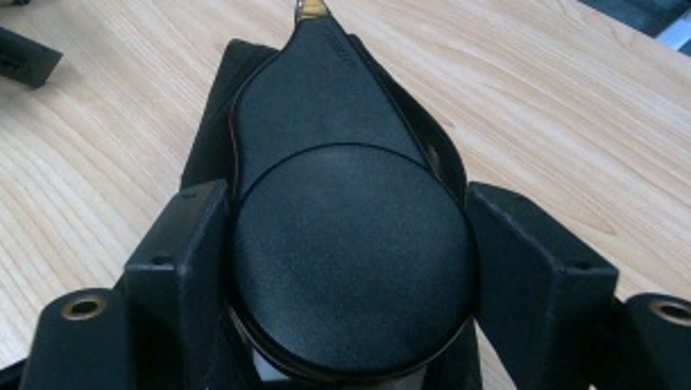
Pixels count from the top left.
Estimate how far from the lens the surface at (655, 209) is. Approximately 0.274 m.
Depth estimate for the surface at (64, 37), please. Approximately 0.291 m.
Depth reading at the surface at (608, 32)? Approximately 0.374 m.
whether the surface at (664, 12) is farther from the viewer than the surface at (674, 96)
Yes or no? Yes.
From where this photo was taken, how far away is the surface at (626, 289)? Approximately 0.240 m.
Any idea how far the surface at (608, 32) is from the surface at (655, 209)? Approximately 0.162 m.
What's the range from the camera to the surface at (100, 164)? Approximately 0.237 m.
